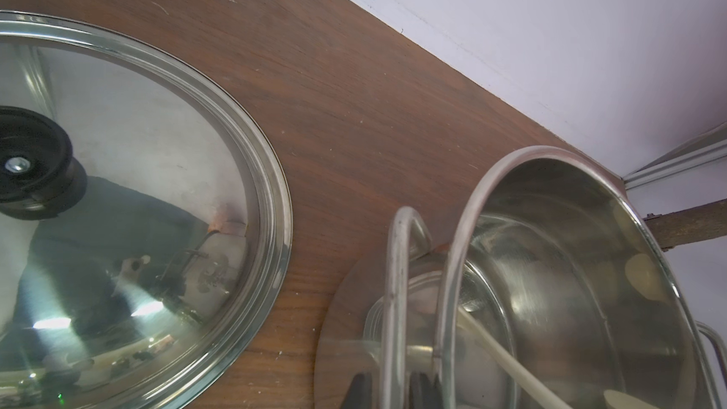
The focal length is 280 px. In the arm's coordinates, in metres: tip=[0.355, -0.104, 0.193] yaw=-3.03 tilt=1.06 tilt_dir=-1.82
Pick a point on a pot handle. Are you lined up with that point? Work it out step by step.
Pot handle: at (392, 399)
Where the gripper would land if lowered vertically: (388, 368)
Gap right in the picture ≈ -0.008 m
Gap up in the picture ≈ -0.006 m
Picture right, in the arm's axes = (cos(yaw), sin(yaw)) = (cos(-3.03), sin(-3.03)) = (-0.994, -0.111)
Picture up, in the arm's axes = (-sin(yaw), cos(yaw)) = (0.111, -0.994)
Move = gap right * picture right + gap up * picture up = -0.008 * (-0.994, -0.111) + (-0.006) * (0.111, -0.994) = (0.007, 0.007) m
Target = tip + move = (0.355, -0.104) + (0.007, 0.007) = (0.362, -0.097) m
Distance to move = sqrt(0.007^2 + 0.007^2) = 0.010 m
Lined up (within 0.02 m)? 0.010 < 0.02, so yes
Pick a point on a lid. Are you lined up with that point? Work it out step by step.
Lid: at (138, 210)
Where the gripper would land if lowered vertically: (388, 368)
Gap right in the picture ≈ -0.107 m
Gap up in the picture ≈ 0.084 m
Picture right, in the arm's axes = (cos(yaw), sin(yaw)) = (cos(-3.03), sin(-3.03)) = (-0.994, -0.111)
Picture up, in the arm's axes = (-sin(yaw), cos(yaw)) = (0.111, -0.994)
Move = gap right * picture right + gap up * picture up = -0.107 * (-0.994, -0.111) + 0.084 * (0.111, -0.994) = (0.116, -0.072) m
Target = tip + move = (0.355, -0.104) + (0.116, -0.072) = (0.471, -0.176) m
Distance to move = sqrt(0.116^2 + (-0.072)^2) = 0.137 m
Lined up (within 0.02 m)? 0.137 >= 0.02, so no
